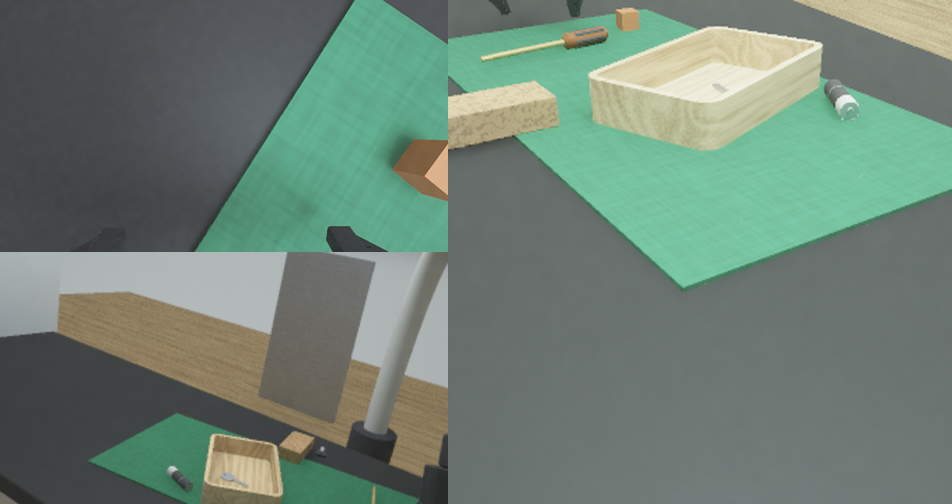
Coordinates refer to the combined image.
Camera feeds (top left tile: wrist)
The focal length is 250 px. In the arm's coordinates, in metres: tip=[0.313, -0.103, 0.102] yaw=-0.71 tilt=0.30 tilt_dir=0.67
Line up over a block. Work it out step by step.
Block: at (425, 167)
Going straight down, the gripper lands at: (224, 223)
Offset right in the picture ≈ 0.078 m
Offset up in the picture ≈ 0.025 m
Picture right, in the arm's axes = (cos(yaw), sin(yaw)) = (cos(-0.71), sin(-0.71)) = (0.758, -0.652)
Picture up, in the arm's axes = (-sin(yaw), cos(yaw)) = (0.652, 0.758)
Move = offset right * picture right + offset up * picture up = 0.078 * (0.758, -0.652) + 0.025 * (0.652, 0.758) = (0.075, -0.032) m
New position = tip + move = (0.313, -0.103) + (0.075, -0.032) = (0.388, -0.135) m
Length of the move = sqrt(0.075^2 + (-0.032)^2) = 0.082 m
Lined up to begin with (within 0.02 m)? 0.082 >= 0.02, so no
